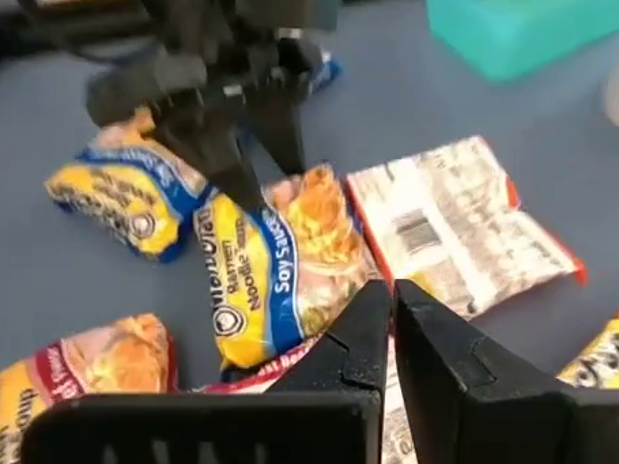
Seen from the camera, the point at (219, 151) lies at a depth of ten inches.
The point at (101, 199) lies at roughly thirteen inches from the camera.
The scene depth at the point at (80, 294) is twelve inches.
Relative to the camera, the point at (479, 90) sits at a depth of fourteen inches.
